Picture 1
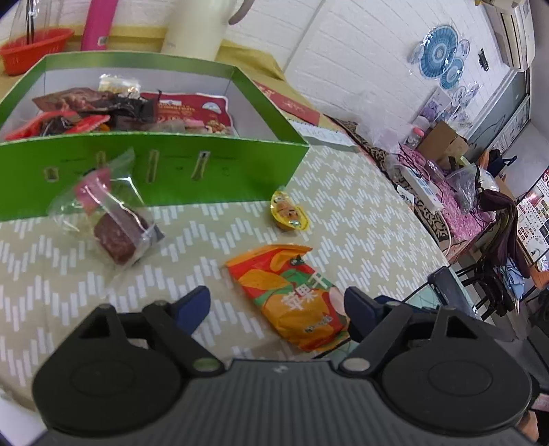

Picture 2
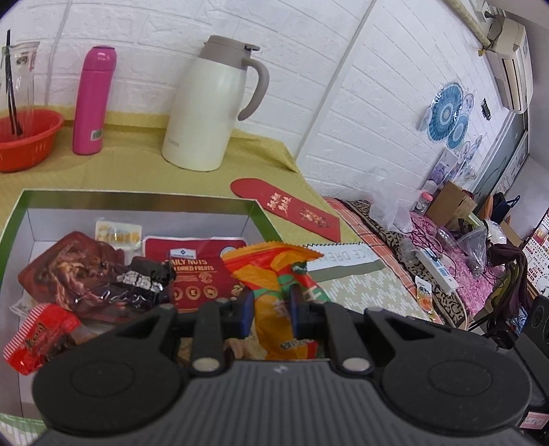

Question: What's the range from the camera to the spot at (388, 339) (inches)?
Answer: 2.7 in

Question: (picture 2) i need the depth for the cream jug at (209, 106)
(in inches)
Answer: 15.6 in

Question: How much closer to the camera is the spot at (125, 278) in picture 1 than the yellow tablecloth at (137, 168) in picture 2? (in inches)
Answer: 9.8 in

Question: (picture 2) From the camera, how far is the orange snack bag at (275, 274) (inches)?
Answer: 6.2 in

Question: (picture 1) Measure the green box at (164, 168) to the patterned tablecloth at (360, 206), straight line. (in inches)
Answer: 10.0 in

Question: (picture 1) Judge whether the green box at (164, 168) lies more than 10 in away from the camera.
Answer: nope

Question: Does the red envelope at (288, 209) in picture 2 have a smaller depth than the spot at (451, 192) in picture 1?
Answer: yep

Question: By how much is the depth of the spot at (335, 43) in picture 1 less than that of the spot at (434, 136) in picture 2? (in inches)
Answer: 12.9 in

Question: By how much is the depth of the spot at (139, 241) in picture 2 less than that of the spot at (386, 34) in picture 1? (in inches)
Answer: 16.3 in

